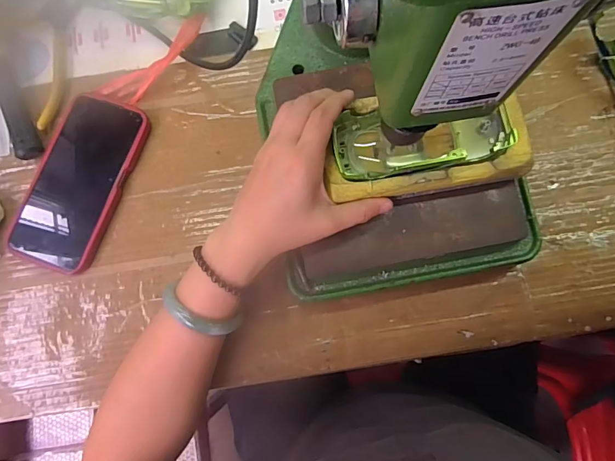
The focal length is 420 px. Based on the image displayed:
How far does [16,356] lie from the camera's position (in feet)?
1.215

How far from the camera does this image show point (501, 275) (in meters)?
0.379

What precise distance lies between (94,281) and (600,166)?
0.480 metres

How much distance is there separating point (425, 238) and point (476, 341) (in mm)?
113

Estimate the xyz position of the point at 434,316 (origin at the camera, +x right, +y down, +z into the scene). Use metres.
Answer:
(0.114, 0.078, 0.377)

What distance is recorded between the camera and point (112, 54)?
0.427 metres

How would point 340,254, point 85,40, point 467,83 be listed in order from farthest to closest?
point 85,40
point 340,254
point 467,83

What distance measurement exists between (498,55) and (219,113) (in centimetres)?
30.8

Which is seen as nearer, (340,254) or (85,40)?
(340,254)

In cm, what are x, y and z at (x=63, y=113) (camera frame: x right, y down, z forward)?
(-23.8, -11.4, 40.6)

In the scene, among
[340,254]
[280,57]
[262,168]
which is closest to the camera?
[262,168]

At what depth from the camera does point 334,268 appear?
1.140ft

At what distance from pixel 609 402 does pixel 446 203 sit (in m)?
0.568

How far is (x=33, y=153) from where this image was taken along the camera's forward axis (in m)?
0.393

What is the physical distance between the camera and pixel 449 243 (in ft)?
1.110

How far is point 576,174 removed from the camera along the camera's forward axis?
0.390m

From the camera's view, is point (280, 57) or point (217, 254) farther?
point (280, 57)

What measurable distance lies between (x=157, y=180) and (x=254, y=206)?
0.144 meters

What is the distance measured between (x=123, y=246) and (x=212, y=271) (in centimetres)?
13.1

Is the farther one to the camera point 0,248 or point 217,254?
point 0,248

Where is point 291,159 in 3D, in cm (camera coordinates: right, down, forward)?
(-1.1, -5.0, 29.3)

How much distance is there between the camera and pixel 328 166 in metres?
0.316

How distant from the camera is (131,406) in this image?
312 mm
